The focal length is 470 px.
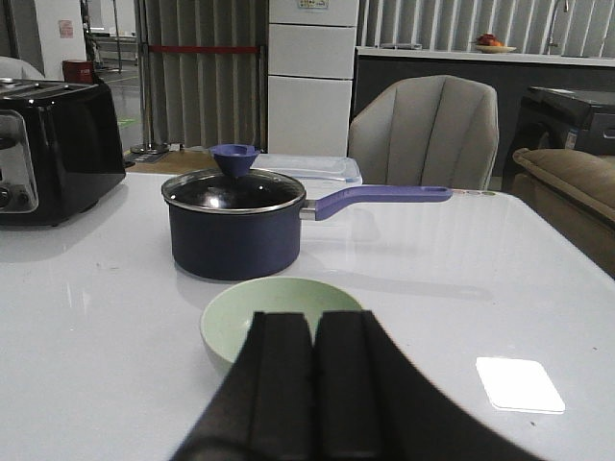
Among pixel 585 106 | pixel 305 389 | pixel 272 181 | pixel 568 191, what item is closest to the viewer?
pixel 305 389

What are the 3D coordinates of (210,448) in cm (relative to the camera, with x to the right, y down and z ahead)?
(-1.4, 3.4, 7.2)

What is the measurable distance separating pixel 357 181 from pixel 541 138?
153.7cm

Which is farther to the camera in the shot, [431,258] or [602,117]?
[602,117]

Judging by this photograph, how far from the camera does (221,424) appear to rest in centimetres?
7.7

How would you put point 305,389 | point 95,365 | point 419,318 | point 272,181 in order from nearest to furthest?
point 305,389 < point 95,365 < point 419,318 < point 272,181

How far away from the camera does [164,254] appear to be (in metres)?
0.61

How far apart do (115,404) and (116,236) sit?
13.15 inches

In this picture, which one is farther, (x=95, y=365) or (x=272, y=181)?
(x=272, y=181)

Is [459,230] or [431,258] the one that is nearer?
[431,258]

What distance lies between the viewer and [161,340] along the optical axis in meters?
0.44

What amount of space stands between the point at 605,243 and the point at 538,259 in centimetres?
71.1

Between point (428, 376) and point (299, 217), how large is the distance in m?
0.25

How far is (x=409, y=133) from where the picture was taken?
1595mm

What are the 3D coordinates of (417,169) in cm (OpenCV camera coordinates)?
(38.6, -17.0, 161.5)

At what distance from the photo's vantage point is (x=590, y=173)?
53.23 inches

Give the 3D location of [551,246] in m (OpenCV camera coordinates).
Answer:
(0.354, 0.039, 0.684)

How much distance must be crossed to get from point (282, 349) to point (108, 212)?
70.8 centimetres

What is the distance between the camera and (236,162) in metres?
0.55

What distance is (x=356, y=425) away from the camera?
81 millimetres

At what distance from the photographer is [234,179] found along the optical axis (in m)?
0.58

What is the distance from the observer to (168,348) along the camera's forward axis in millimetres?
433

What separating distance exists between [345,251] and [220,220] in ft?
0.66
